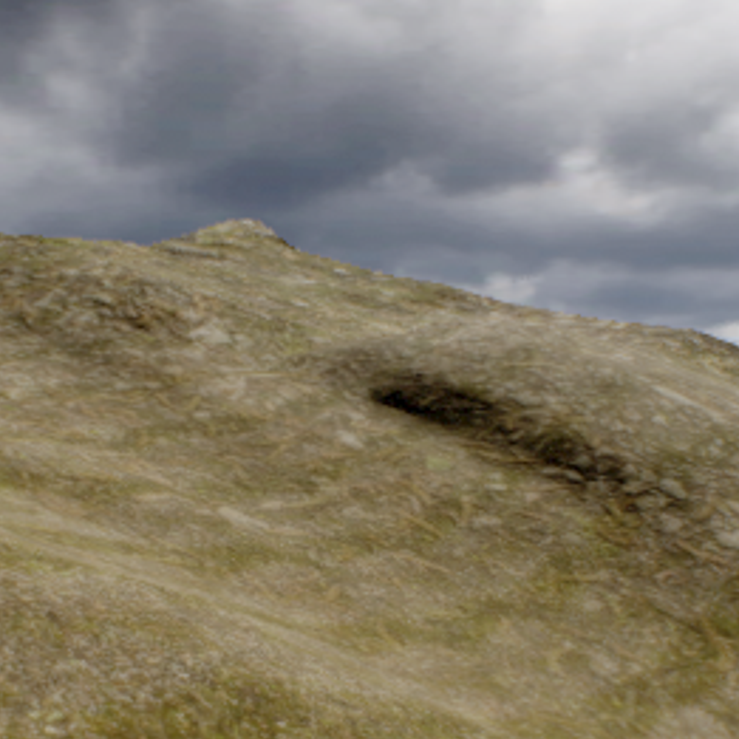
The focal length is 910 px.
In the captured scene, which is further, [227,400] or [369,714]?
[227,400]

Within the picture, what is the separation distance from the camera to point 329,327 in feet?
115

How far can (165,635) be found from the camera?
7970 millimetres

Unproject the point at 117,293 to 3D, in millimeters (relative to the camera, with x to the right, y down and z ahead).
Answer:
(-8669, -2437, 31022)

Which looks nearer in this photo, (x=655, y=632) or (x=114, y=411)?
(x=655, y=632)

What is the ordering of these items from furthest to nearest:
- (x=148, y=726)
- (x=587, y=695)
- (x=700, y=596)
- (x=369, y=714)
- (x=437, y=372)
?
(x=437, y=372), (x=700, y=596), (x=587, y=695), (x=369, y=714), (x=148, y=726)

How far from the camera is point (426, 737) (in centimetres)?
904

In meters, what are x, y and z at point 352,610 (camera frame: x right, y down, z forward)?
(-0.31, 4.06, 14.71)

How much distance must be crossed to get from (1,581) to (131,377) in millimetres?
17628

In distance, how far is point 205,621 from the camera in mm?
9077

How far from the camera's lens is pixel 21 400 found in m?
21.4

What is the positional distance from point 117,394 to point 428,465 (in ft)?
27.3

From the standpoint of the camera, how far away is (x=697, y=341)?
147 ft

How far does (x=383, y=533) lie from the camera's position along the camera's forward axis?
1915cm

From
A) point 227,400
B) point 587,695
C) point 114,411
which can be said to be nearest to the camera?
point 587,695

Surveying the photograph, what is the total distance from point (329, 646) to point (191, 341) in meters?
19.5

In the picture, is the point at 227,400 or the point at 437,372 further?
the point at 437,372

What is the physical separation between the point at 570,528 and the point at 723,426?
8.15 metres

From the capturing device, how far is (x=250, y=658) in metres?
8.53

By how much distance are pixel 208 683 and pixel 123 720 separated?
1051 millimetres

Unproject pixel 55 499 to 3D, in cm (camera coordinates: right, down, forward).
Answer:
(-548, 228, 1513)

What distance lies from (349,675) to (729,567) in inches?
479

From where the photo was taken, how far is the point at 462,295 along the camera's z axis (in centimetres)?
5316
